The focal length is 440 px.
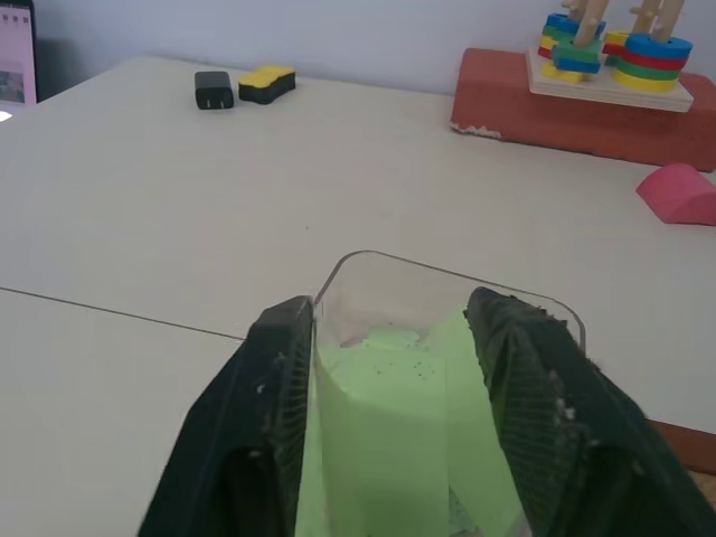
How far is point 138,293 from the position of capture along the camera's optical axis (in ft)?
0.95

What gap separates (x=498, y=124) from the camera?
50.6 cm

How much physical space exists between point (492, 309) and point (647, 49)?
19.35 inches

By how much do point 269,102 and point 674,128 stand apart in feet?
1.51

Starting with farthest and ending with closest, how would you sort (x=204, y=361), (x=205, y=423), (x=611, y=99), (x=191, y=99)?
(x=191, y=99) → (x=611, y=99) → (x=204, y=361) → (x=205, y=423)

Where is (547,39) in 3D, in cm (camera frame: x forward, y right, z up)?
(49.4, 21.4, 26.2)

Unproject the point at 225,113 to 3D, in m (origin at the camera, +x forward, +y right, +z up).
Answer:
(0.535, -0.162, 0.192)

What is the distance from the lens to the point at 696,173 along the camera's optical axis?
0.42 meters

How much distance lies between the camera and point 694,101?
0.47 meters

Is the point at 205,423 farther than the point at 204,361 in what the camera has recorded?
No

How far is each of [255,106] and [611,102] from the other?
0.41 meters

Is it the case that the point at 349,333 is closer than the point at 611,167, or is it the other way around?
the point at 349,333

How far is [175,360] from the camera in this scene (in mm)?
251

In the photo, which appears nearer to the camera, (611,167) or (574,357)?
(574,357)

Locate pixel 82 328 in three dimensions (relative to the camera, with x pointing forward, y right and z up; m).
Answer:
(0.266, -0.168, -0.035)

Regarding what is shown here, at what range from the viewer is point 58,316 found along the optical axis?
27.4 cm

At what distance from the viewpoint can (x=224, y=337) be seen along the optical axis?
0.27 m

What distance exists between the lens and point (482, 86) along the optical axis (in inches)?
19.12

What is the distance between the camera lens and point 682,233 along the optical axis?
397 mm

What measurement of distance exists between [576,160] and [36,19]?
793mm

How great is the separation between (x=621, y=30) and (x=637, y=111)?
0.11 m

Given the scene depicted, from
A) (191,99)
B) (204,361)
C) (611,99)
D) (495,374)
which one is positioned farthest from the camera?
(191,99)

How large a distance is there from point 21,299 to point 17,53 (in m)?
0.61
